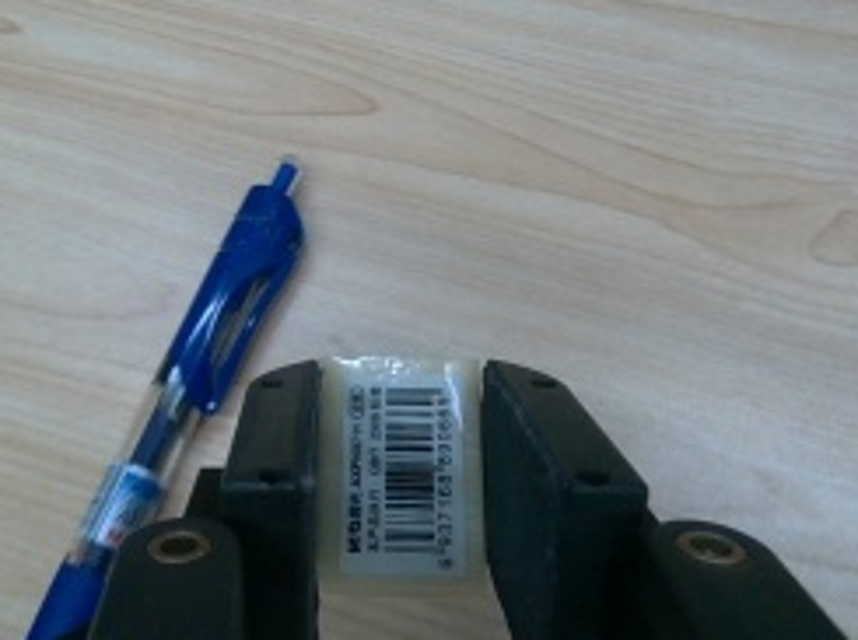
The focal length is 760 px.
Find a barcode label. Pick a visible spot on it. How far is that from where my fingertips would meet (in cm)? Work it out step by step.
Where the fingertips would meet: pixel (384, 438), depth ≈ 11.2 cm
Barcode label: pixel (404, 459), depth ≈ 10.6 cm
Ahead = object depth - fingertip depth = 10.6 - 11.2 = -0.6 cm
Right of the fingertips ≈ 0.2 cm
Down from the fingertips ≈ 0.3 cm
Straight-line distance = sqrt(ahead^2 + right^2 + down^2) = sqrt((-0.6)^2 + 0.2^2 + 0.3^2) = 0.7 cm
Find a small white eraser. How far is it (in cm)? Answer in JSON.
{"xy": [400, 508], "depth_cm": 10.3}
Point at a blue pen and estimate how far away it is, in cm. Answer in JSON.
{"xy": [257, 260], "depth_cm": 15.7}
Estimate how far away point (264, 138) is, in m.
0.179
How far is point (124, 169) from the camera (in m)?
0.179
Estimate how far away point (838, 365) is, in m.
0.148
